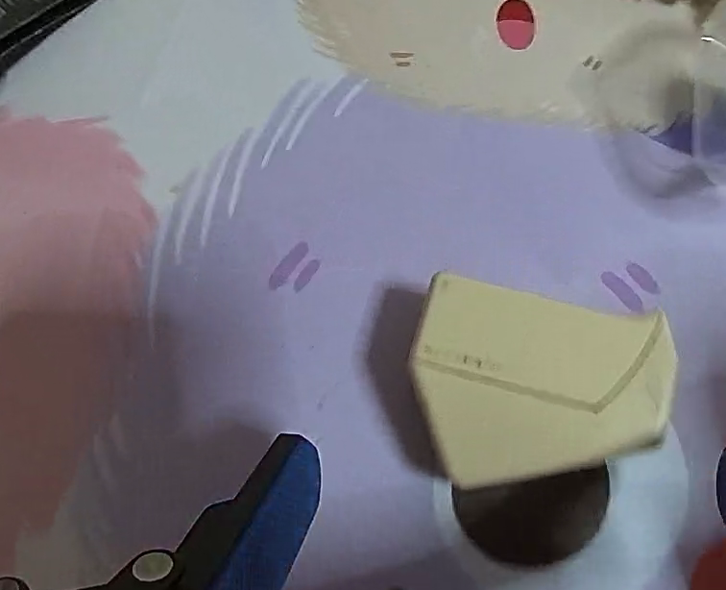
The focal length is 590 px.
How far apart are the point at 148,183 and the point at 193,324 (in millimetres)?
51

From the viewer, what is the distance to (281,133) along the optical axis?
0.18 metres

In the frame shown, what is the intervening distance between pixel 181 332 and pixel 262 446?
40mm

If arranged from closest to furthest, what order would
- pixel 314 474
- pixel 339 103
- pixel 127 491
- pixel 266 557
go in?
pixel 266 557 < pixel 314 474 < pixel 127 491 < pixel 339 103

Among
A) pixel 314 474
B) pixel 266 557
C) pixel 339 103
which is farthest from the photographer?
pixel 339 103

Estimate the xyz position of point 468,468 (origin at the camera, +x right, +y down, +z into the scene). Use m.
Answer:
(0.022, 0.038, 0.126)

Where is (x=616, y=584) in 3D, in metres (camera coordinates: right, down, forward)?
(0.060, 0.075, 0.128)

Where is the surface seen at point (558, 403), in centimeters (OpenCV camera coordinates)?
(4.2, 2.4, 12.3)

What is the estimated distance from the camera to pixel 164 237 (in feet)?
0.57

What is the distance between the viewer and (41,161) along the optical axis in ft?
0.62

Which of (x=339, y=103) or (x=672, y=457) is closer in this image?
(x=672, y=457)

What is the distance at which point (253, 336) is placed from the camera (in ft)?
0.53

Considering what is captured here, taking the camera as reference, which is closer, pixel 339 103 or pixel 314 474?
pixel 314 474

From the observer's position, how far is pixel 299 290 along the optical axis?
0.534 feet

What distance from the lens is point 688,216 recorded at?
15.6 centimetres

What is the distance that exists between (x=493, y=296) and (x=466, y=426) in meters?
0.03

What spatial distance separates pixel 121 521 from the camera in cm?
14.8

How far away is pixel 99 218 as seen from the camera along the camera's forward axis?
178 mm

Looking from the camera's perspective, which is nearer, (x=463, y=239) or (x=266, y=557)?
(x=266, y=557)

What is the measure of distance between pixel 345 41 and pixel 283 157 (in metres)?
0.05

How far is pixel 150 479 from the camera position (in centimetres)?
15.1

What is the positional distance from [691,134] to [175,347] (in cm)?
17.2

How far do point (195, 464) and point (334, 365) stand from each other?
0.05 m
